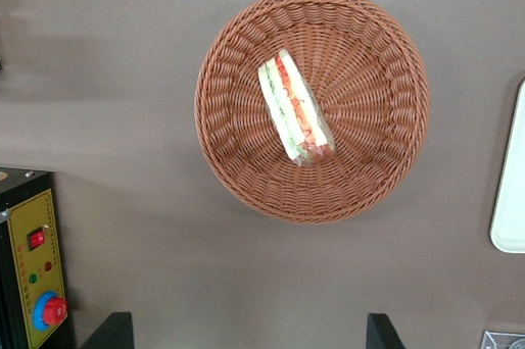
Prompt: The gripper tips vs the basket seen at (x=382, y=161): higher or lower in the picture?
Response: lower

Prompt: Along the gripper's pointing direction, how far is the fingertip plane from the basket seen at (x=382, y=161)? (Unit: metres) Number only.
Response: 0.383

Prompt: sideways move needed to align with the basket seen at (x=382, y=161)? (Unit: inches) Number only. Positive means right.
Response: +5.9

